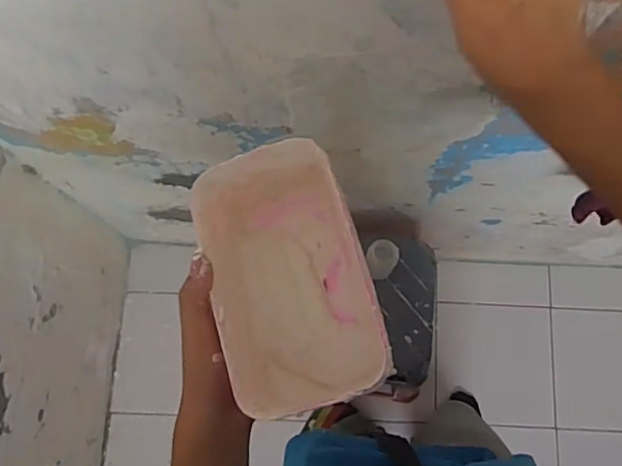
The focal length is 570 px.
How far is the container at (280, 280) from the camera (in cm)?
42.9
